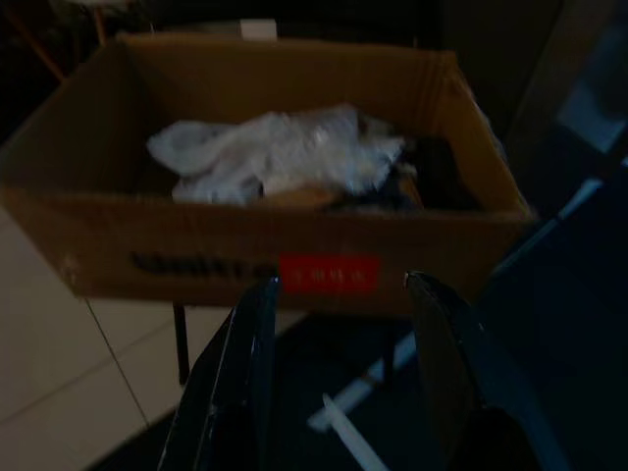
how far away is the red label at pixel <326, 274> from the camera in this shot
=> 38.7 centimeters.
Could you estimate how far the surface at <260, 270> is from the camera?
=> 38.9 centimeters.
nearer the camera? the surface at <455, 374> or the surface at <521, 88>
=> The surface at <455, 374>.
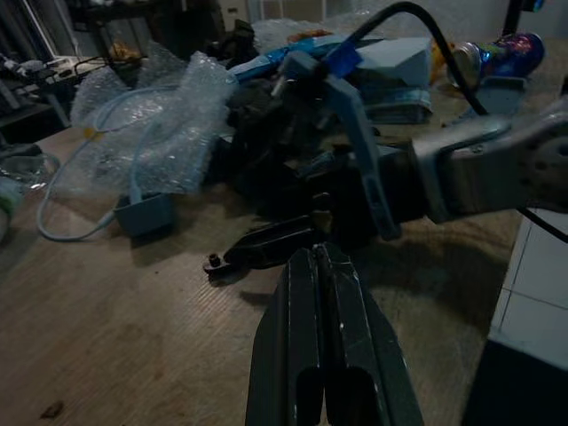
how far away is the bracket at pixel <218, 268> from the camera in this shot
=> 26.6 centimeters.
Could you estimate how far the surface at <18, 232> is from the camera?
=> 35.2 centimeters.
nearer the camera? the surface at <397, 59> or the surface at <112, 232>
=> The surface at <112, 232>.
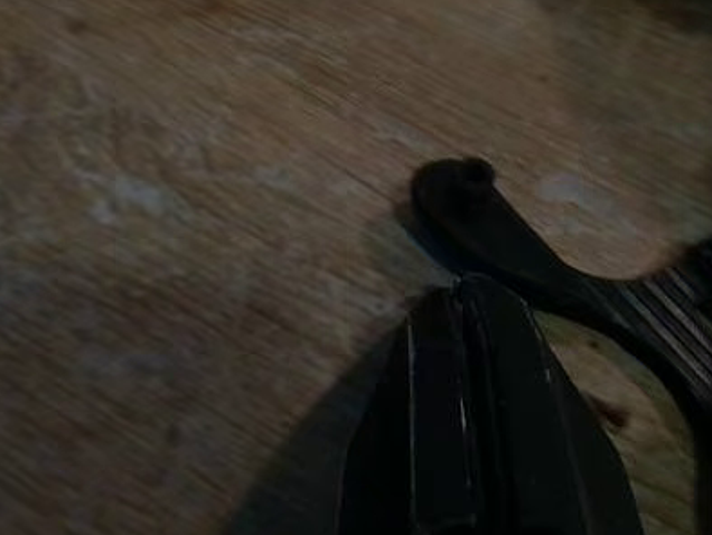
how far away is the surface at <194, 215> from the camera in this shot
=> 11.6 centimeters.
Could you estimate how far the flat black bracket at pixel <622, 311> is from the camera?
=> 11.0 centimeters.
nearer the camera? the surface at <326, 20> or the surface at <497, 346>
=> The surface at <497, 346>.
